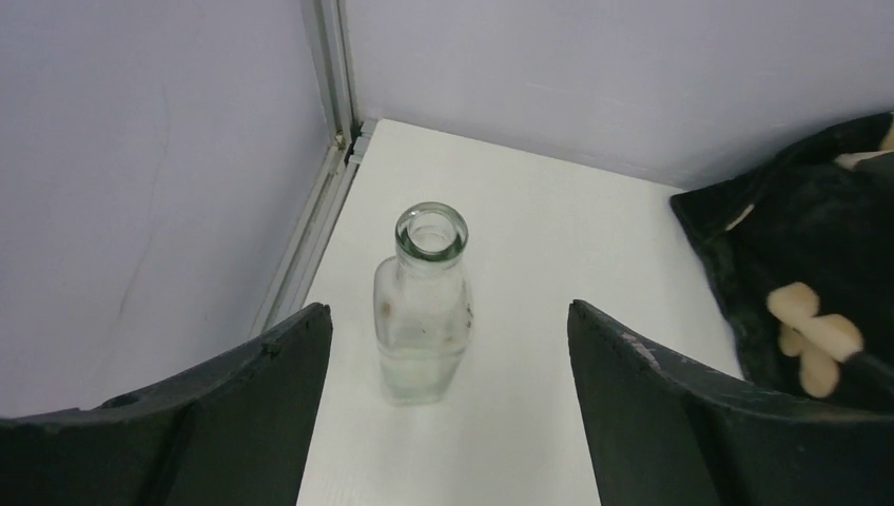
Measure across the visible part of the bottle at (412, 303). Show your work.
True size ~ 5.1 cm
Opposite edges: (374, 306), (470, 300)
Apparent size = sqrt((470 - 374)**2 + (306 - 300)**2) = 96 px
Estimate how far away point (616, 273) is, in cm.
48.1
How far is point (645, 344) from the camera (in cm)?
10.5
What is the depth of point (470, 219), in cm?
49.5
